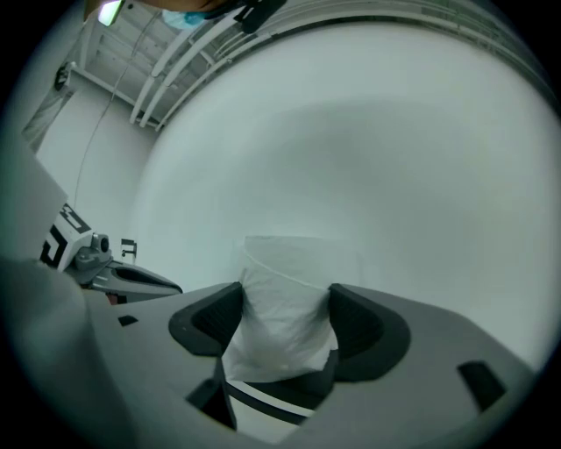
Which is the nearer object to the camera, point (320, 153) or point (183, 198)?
point (320, 153)

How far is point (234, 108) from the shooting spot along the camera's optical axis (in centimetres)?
33.3

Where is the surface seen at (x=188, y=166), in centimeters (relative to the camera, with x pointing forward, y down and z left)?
(37.2, -18.5, 31.7)

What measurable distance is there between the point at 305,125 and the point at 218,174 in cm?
20.6

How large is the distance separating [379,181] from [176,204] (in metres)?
0.496

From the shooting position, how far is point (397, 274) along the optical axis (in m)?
0.111

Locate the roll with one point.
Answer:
[287, 302]

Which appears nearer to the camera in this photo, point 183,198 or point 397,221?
point 397,221

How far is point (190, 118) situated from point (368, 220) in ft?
3.119

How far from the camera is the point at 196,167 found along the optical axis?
33.6 cm

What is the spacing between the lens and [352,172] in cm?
15.3

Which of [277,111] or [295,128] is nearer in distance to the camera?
[295,128]

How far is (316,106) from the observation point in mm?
199

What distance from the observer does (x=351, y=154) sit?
0.157 m

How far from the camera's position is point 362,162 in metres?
0.149

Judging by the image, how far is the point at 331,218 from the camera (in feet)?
0.507

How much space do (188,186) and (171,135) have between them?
82.4 centimetres

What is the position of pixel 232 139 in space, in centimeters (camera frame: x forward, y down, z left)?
(28.2, -19.8, 12.1)
